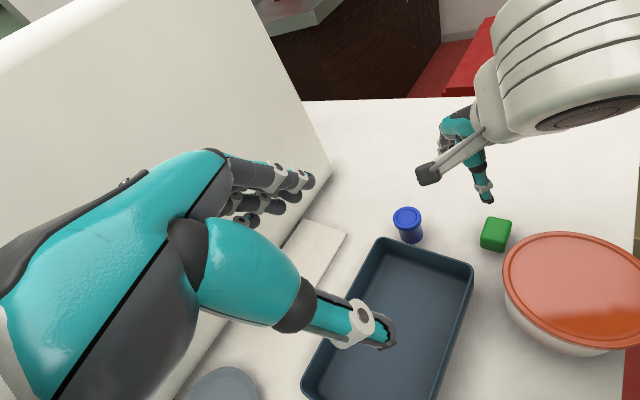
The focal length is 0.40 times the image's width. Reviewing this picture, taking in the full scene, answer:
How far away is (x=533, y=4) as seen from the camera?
11.5cm

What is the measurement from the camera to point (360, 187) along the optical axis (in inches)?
21.37

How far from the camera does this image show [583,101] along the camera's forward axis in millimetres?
108

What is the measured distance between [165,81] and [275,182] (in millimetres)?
286

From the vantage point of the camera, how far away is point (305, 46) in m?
1.346

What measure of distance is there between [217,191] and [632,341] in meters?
0.336

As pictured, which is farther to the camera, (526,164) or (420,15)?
(420,15)

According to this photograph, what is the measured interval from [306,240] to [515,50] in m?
0.420

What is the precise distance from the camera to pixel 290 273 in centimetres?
6.5

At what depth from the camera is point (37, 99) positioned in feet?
0.778

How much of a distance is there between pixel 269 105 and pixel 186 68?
131mm

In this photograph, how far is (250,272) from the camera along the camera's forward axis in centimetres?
5.7

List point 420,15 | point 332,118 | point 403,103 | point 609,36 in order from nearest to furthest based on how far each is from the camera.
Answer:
point 609,36 < point 403,103 < point 332,118 < point 420,15

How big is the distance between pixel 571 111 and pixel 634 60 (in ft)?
0.074

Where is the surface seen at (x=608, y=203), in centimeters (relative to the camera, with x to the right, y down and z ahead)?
(37.5, 0.5, 35.0)

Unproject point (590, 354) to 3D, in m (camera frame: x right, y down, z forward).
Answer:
(0.262, 0.149, 0.260)

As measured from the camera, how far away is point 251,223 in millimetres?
133

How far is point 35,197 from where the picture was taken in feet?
0.816

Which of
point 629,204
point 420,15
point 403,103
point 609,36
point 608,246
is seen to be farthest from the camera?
point 420,15

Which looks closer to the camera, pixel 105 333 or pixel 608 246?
pixel 105 333

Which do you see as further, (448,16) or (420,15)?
(448,16)

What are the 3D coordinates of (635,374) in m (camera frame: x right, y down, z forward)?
(0.951, 0.526, 0.810)

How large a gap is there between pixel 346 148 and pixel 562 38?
0.539 m
